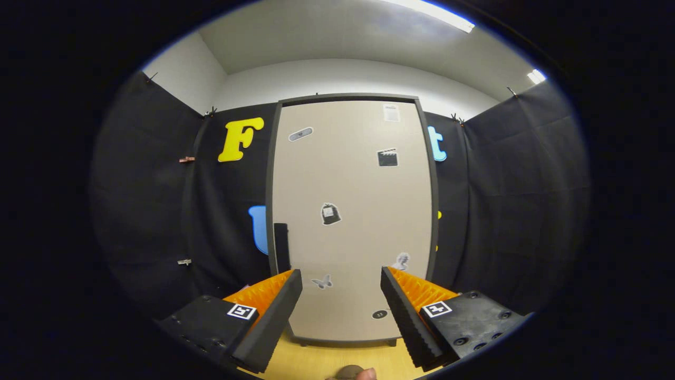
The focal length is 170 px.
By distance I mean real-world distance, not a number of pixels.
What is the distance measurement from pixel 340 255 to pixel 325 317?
0.226 m

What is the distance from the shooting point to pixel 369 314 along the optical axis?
0.340m

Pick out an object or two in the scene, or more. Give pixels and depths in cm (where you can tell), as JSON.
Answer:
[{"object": "pale wooden floor", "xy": [337, 361]}, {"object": "slim black handle", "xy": [281, 247], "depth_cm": 35.3}, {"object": "black cloth wall", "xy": [506, 200]}]

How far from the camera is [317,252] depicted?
1.157 ft

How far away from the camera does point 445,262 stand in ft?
2.962

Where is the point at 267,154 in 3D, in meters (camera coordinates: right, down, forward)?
(-0.395, -0.252, 0.822)

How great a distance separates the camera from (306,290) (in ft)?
1.146

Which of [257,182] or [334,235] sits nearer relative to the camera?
[334,235]

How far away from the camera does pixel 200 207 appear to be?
2.340 ft

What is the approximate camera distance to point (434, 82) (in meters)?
1.039

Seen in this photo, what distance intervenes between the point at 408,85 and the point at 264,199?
1.400 metres

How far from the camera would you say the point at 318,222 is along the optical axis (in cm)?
35.6

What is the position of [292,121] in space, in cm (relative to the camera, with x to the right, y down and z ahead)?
(-12.3, -21.5, 37.8)

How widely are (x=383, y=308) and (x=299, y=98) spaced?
654 mm

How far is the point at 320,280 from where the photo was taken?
349 millimetres

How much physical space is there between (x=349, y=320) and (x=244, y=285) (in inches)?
27.99

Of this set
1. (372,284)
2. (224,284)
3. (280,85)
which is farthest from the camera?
(280,85)

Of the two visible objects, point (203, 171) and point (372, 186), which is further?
point (203, 171)
